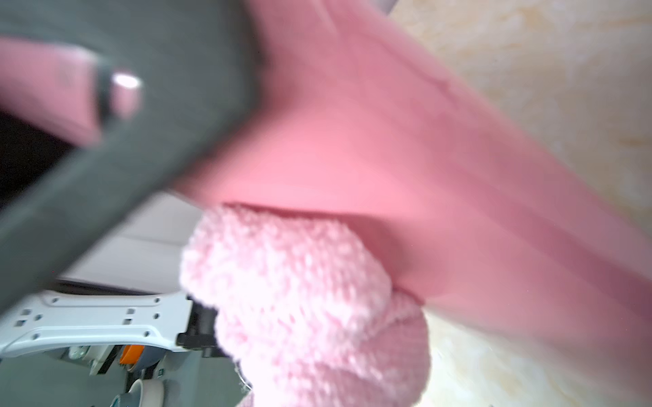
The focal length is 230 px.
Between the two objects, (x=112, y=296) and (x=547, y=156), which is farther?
(x=112, y=296)

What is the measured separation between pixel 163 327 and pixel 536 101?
49.6cm

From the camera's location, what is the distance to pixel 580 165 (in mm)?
215

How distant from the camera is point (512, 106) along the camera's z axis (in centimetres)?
27.7

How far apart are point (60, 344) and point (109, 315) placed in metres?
0.055

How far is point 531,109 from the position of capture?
0.262 m

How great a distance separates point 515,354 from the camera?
196 millimetres

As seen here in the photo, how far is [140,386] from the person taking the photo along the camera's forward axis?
0.531 m

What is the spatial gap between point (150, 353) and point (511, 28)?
0.943 m

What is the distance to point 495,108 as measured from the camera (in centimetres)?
28.8

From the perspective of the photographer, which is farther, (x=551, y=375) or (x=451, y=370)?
(x=451, y=370)

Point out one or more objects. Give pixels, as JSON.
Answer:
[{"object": "cloth", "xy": [299, 299]}, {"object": "thermos", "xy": [388, 158]}]

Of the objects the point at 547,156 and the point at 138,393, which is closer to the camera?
the point at 547,156

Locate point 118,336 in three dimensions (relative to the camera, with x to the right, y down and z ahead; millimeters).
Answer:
(-226, 150, 259)

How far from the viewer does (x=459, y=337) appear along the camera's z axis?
22.6 centimetres

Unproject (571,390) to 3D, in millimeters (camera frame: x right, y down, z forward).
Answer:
(189, 135, 170)

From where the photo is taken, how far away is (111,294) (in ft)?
0.976

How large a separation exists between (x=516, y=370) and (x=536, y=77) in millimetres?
296
